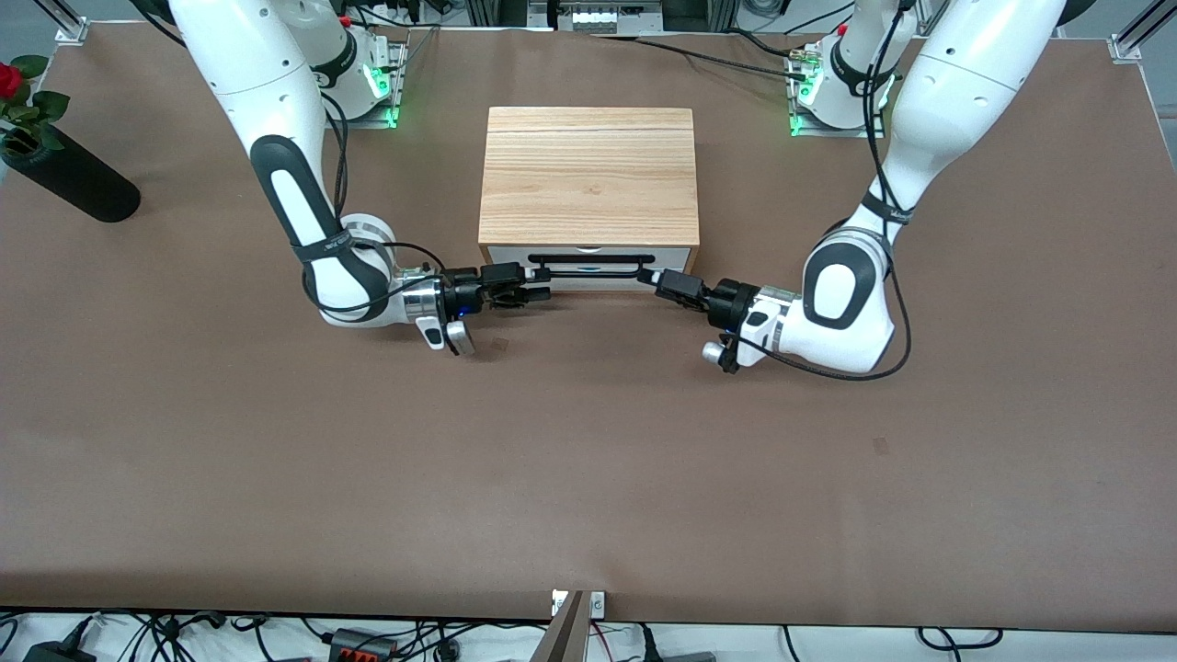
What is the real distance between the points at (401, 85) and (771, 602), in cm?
124.6
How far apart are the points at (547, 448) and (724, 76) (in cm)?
88.1
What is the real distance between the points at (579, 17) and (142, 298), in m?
1.74
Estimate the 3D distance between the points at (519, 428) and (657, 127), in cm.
56.9
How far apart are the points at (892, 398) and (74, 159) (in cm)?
152.6
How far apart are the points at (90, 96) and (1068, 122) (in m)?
2.09
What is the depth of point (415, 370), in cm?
109.5
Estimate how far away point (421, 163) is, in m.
1.24
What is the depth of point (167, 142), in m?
1.26
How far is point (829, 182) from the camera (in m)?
1.21
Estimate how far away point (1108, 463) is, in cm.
103.3
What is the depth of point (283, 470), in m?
1.04
